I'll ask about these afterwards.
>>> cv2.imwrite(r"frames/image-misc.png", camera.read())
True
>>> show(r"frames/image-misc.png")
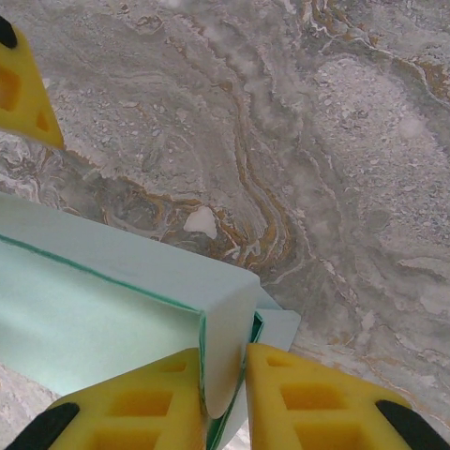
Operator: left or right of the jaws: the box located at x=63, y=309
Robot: Left
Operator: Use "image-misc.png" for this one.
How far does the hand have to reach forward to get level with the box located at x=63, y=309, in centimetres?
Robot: 1.8 centimetres
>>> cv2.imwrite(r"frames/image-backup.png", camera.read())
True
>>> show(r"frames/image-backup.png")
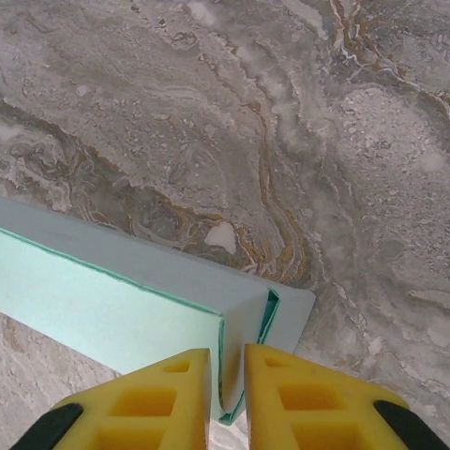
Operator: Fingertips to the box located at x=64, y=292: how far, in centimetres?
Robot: 6.6 centimetres
